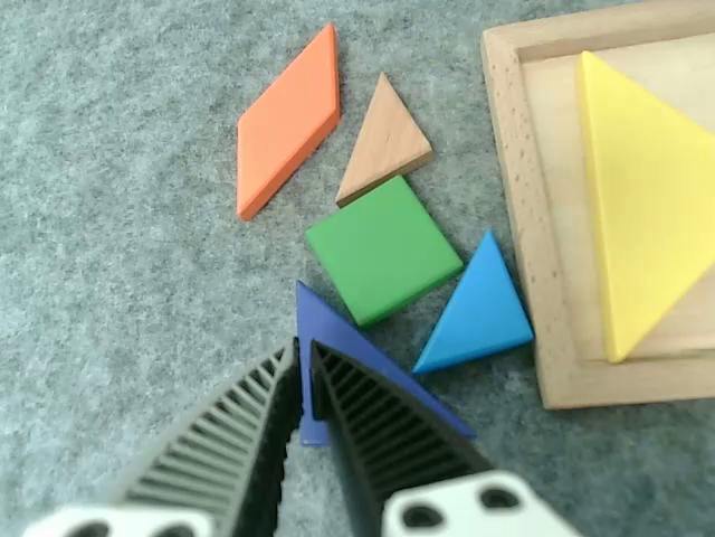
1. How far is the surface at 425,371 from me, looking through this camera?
13.9cm
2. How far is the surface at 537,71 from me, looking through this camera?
15.5cm
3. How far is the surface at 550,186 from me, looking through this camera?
14.9cm
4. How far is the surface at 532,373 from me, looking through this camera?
14.4cm
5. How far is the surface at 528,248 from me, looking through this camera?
14.4cm
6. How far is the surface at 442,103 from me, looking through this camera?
17.0cm
